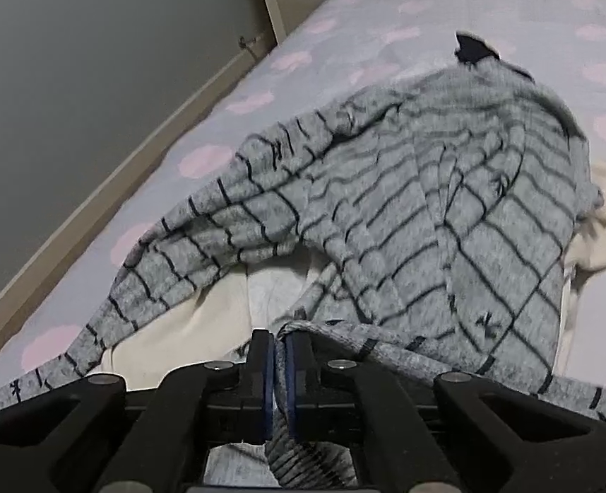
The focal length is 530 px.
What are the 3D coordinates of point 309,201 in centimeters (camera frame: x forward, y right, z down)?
(37.6, 0.5, -3.2)

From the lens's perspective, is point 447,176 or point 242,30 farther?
point 242,30

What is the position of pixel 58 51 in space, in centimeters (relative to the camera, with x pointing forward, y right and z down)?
(132.4, -70.5, -55.7)

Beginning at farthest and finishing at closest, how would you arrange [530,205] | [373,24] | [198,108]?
[198,108] > [373,24] > [530,205]

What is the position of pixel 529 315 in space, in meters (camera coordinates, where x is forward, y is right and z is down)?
(0.275, 0.127, 0.040)

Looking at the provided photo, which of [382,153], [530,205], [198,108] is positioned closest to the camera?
[530,205]

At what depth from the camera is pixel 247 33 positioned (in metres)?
2.071

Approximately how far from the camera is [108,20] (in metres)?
1.449

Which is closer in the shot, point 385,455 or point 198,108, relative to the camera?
point 385,455

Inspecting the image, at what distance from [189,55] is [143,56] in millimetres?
234

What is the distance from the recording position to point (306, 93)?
0.722m

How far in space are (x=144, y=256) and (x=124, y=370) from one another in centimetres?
11.2

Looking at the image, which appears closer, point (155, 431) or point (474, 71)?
point (155, 431)

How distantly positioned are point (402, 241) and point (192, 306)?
0.515ft

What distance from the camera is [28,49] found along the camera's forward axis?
1.233 metres

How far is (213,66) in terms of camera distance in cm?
194.1

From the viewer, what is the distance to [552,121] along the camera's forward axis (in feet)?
1.296

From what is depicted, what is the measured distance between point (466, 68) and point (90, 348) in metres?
0.410

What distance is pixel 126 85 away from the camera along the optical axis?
5.187 feet

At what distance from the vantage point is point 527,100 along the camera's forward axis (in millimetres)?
417

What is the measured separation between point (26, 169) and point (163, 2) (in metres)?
0.765

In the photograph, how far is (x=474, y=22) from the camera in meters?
0.781
